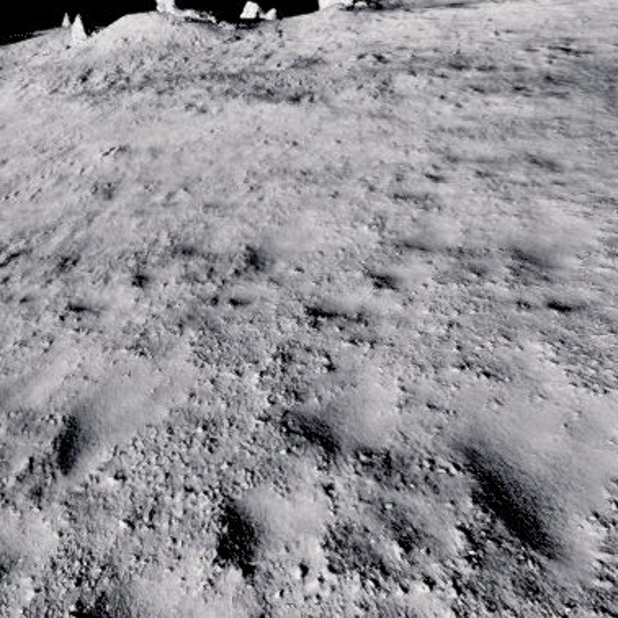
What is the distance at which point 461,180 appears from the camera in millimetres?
9877

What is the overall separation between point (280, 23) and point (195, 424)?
4507cm

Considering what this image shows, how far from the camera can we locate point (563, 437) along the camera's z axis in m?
3.95

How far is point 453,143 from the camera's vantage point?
470 inches

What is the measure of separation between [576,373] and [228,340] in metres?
3.87

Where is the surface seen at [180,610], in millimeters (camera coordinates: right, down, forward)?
(-835, 1980, 3383)

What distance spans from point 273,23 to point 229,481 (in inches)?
1828

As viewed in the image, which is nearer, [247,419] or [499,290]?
[247,419]

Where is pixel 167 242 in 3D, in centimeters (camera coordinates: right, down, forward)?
(-265, -123, 1015)

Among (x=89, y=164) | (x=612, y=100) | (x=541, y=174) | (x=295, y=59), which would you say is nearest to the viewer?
(x=541, y=174)

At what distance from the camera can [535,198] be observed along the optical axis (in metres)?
8.44

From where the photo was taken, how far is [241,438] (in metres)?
4.76

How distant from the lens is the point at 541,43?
62.9 ft

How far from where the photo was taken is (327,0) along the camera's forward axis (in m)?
49.8

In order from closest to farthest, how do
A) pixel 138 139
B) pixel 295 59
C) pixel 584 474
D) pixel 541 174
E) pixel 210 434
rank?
1. pixel 584 474
2. pixel 210 434
3. pixel 541 174
4. pixel 138 139
5. pixel 295 59

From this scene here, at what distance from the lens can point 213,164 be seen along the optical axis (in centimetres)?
1434

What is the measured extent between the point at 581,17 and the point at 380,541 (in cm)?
2563

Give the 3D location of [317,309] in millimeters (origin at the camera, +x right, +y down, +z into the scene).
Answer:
(127, 23, 6673)

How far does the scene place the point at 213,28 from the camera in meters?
41.9

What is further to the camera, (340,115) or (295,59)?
(295,59)

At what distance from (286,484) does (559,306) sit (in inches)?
141

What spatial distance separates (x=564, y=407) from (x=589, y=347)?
959mm

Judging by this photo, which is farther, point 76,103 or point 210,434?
point 76,103
